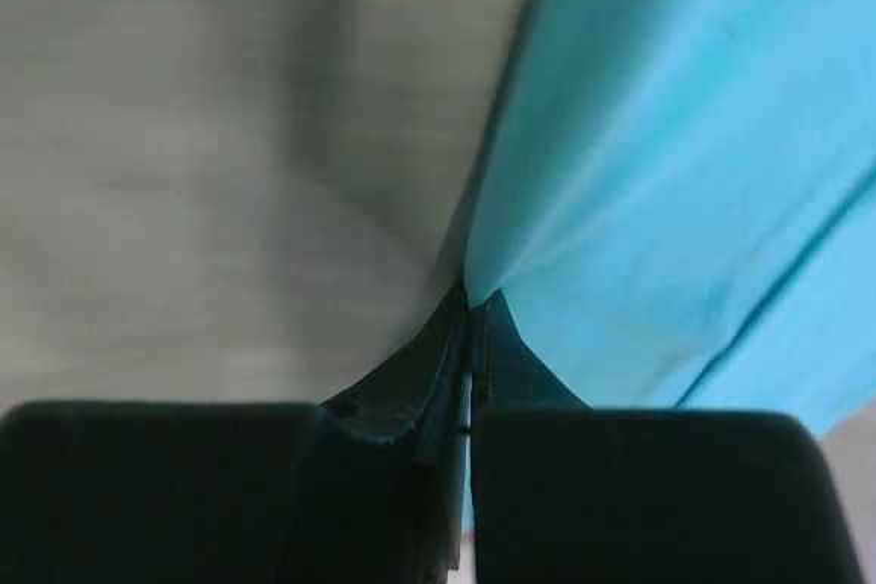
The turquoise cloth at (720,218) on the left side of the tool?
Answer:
No.
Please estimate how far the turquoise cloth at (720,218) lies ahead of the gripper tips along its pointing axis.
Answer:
18 millimetres forward.
